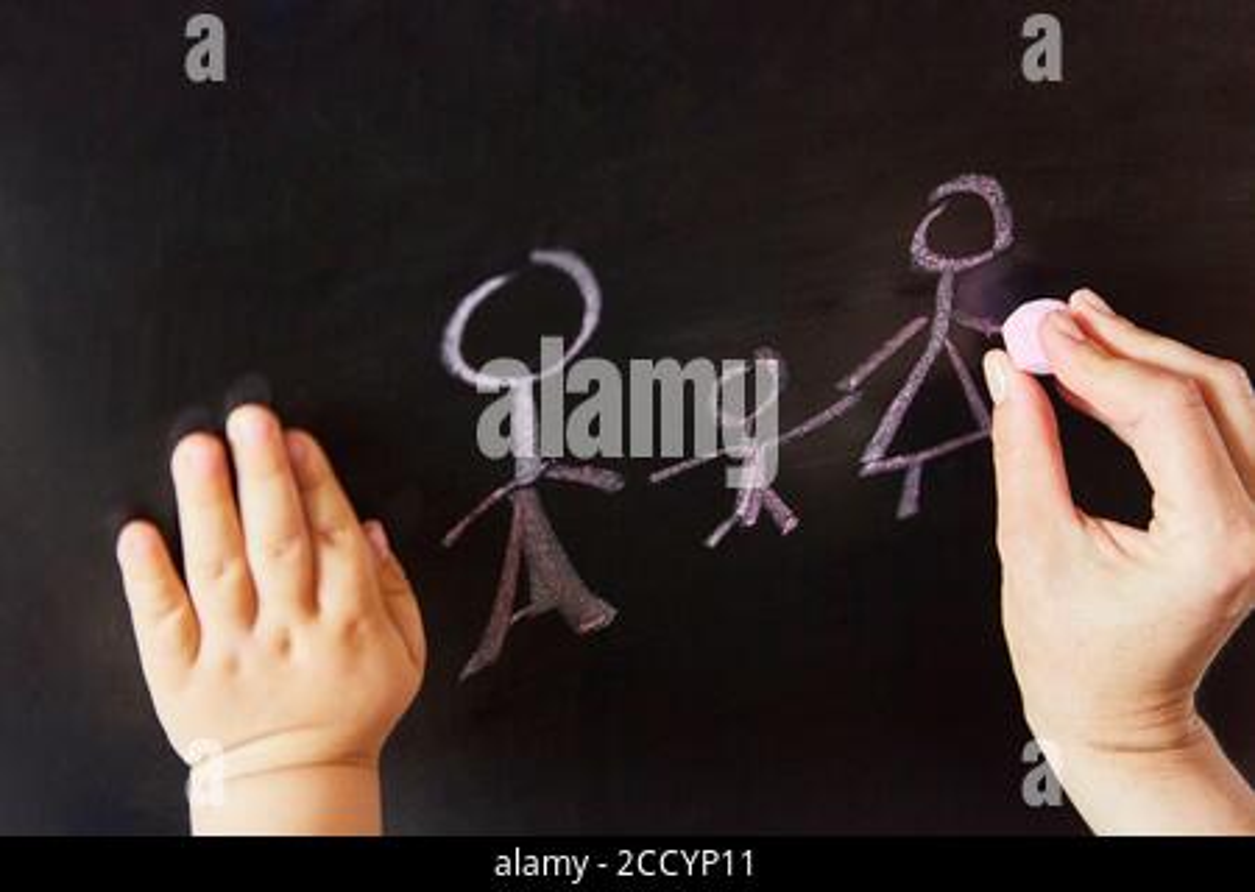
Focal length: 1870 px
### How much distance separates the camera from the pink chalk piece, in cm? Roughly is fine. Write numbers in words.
Sixty centimetres.

